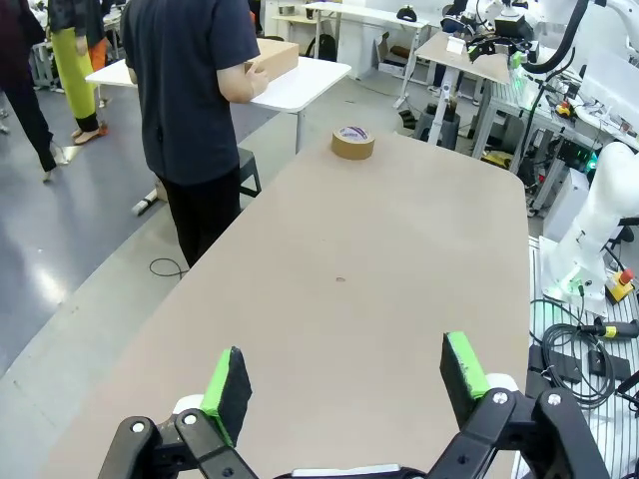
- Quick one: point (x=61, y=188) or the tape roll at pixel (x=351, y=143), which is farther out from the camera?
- point (x=61, y=188)
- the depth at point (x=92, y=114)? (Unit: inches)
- 98.0 inches
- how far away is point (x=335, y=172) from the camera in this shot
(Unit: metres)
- 0.844 metres
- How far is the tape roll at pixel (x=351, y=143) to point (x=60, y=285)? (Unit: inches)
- 65.3 inches
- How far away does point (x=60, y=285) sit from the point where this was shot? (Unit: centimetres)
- 155.2 centimetres
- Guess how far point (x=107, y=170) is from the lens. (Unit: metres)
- 2.281 metres
